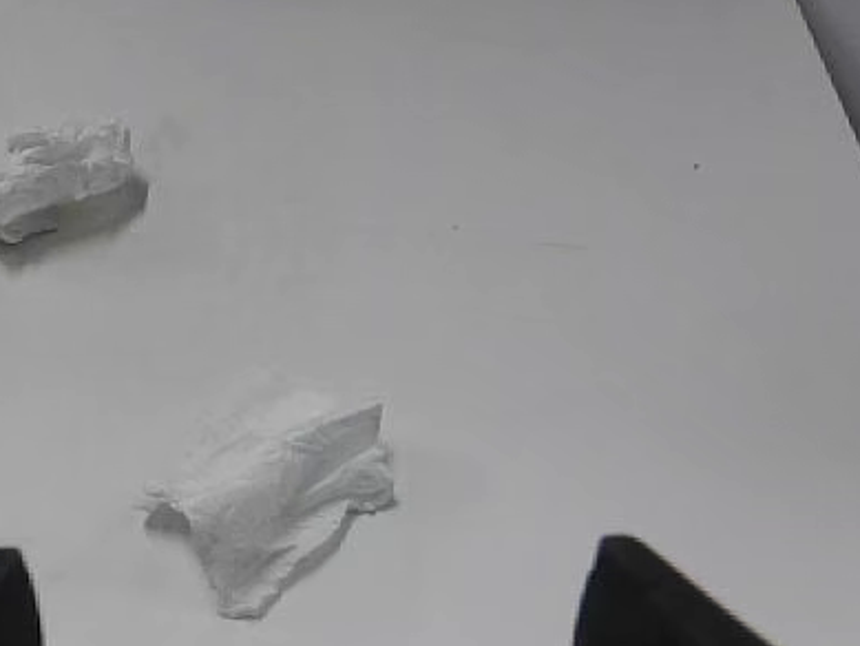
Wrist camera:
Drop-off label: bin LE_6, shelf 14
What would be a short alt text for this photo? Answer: Crumpled white wads on a pale surface
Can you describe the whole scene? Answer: Two crumpled white pieces, which look like tissue or thin paper, lie on a plain pale surface. One is near the left edge and the other is lower and closer to the camera. Dark gripper tips poke in at the bottom, and a few small specks mark the surface.
Is the gripper lined up with the wad at (275, 483) to within 4 centimeters? Answer yes or no. Answer: No.
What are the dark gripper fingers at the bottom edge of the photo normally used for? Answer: Grasping and holding objects
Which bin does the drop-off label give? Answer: LE_6
